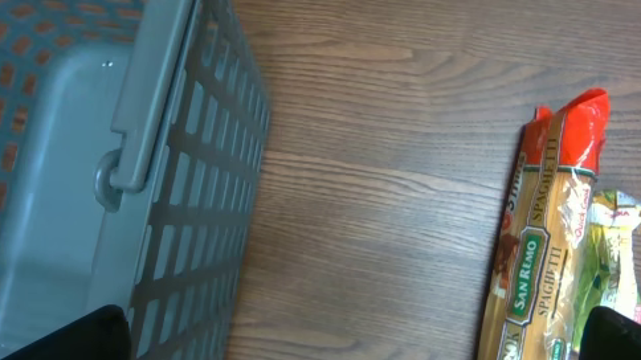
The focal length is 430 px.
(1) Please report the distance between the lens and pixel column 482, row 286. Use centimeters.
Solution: It's about 38.4 centimeters away.
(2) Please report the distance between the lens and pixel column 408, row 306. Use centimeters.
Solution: 39.3 centimeters.
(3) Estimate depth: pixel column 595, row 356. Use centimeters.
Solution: It's about 7.3 centimeters away.
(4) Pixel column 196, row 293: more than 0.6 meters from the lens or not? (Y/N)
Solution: N.
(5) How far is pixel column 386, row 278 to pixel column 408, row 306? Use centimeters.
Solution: My estimate is 3.2 centimeters.
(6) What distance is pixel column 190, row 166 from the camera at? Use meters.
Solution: It's about 0.222 meters away.
